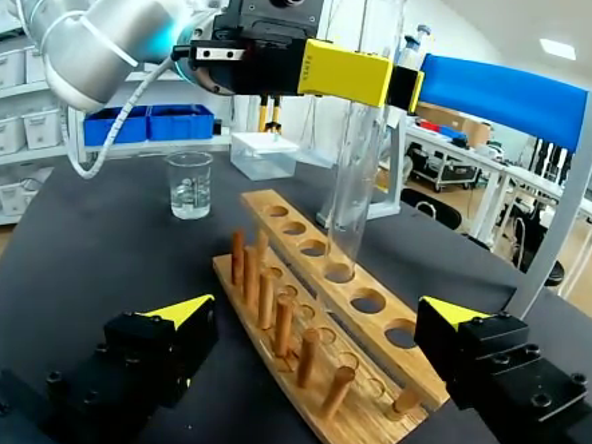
The distance between the lens and the surface at (431, 280) is 31.8 centimetres.
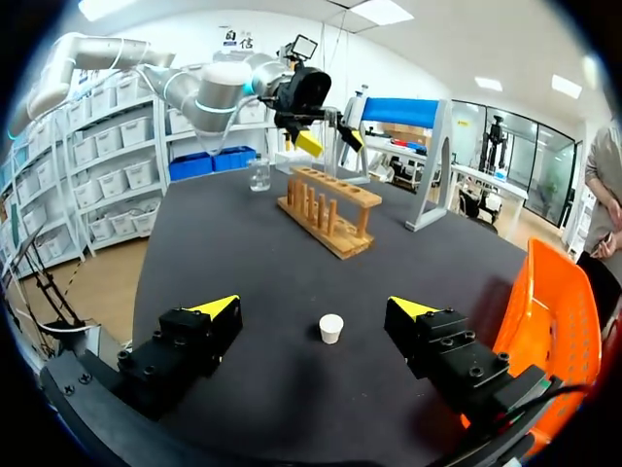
The distance between the lens and the surface at (395, 112) is 38.8 centimetres.
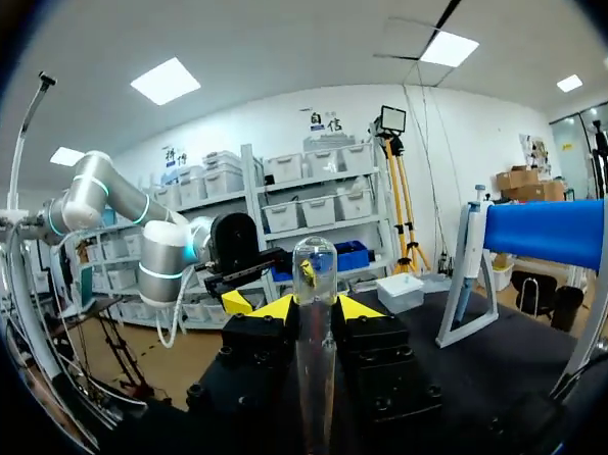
The distance between the lens and the surface at (438, 78) is 196.0 centimetres.
